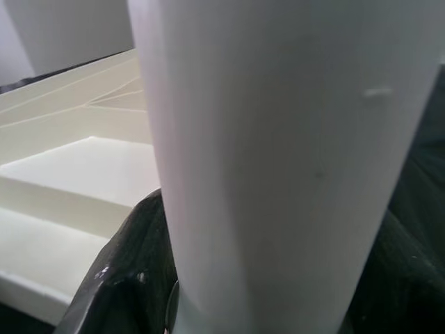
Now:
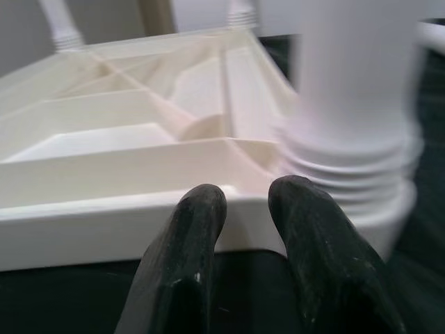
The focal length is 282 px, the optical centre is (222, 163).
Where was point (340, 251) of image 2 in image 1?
on the gripper
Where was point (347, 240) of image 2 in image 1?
on the gripper
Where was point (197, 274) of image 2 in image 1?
on the gripper
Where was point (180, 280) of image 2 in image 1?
on the gripper
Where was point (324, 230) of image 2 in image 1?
on the gripper
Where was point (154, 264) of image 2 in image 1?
on the gripper
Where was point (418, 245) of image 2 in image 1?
out of view
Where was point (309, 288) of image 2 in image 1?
on the gripper
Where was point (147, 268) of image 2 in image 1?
on the gripper
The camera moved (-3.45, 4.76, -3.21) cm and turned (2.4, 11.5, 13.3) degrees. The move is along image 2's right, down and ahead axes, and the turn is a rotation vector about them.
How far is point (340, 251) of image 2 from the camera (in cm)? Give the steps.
Match in image 1: it moves with the camera, so can't triangulate
Depth ≈ 6.0 cm
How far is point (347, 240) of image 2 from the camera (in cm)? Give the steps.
Match in image 1: it moves with the camera, so can't triangulate
Depth ≈ 6.2 cm
